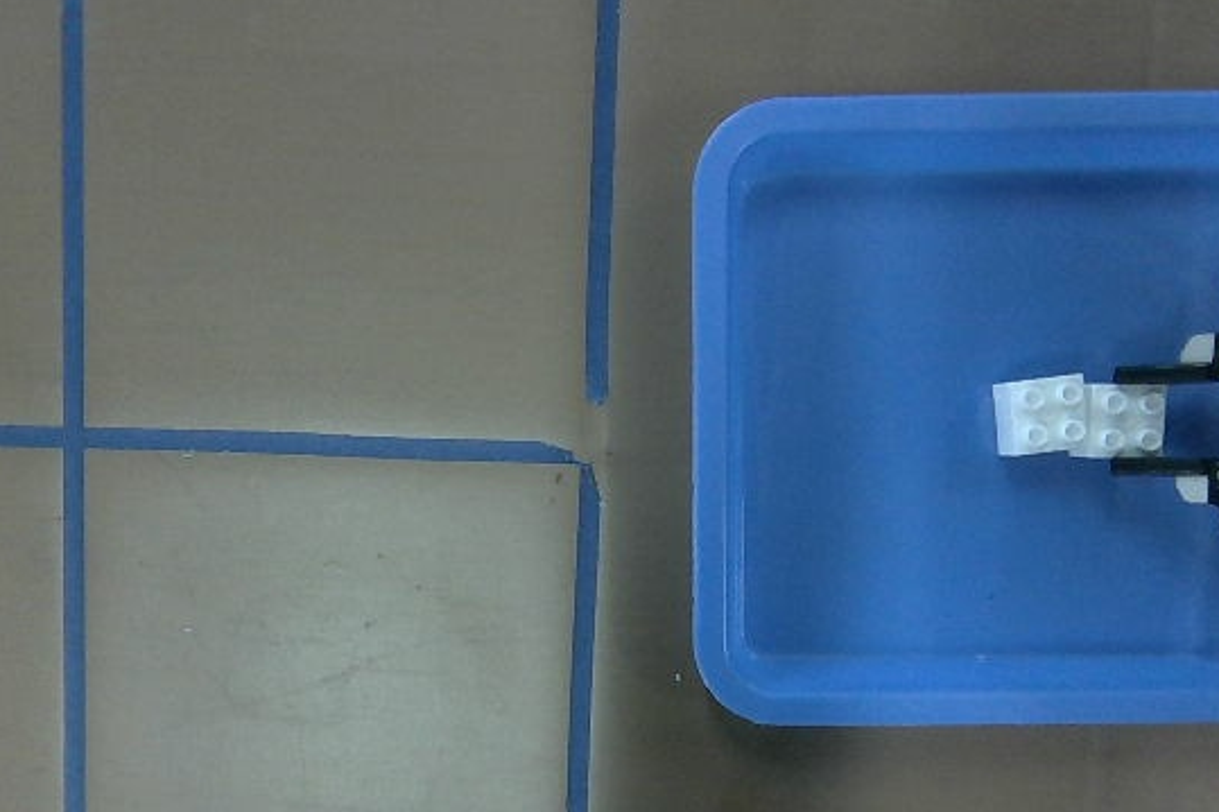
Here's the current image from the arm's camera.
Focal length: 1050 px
<question>Can I get the width of the white block at (x=1043, y=410), in cm?</question>
<answer>approximately 3.6 cm</answer>
<question>Give the depth of the blue tray relative to the camera. Give it in cm.</question>
<answer>approximately 46.7 cm</answer>
<question>Could you estimate how far the white block at (x=1043, y=410) is from the camera, in cm?</question>
<answer>approximately 45.1 cm</answer>
